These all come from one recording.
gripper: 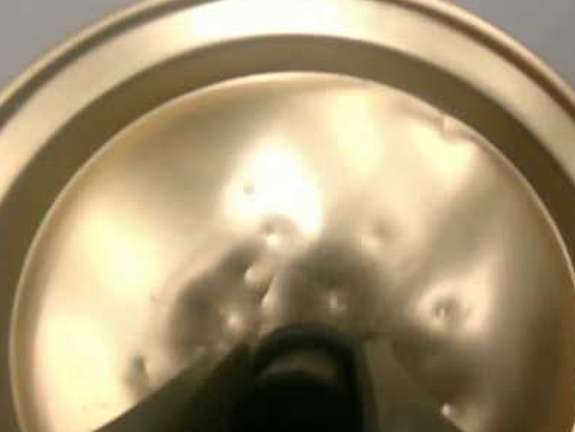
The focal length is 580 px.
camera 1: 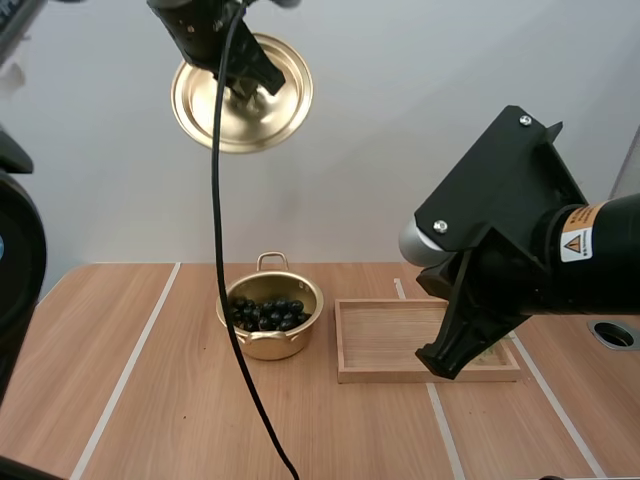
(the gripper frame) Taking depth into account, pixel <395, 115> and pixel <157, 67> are 2 in apart.
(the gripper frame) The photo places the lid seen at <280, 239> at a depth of 6 in.
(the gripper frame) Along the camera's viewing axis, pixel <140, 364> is 6 in out.
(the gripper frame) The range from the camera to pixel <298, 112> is 5 in.
